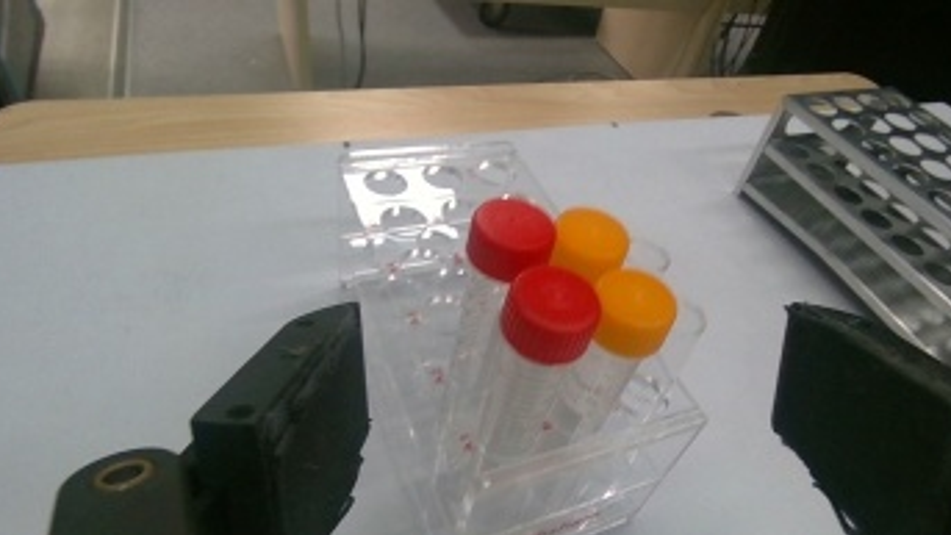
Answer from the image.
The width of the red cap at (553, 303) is 0.02 metres.
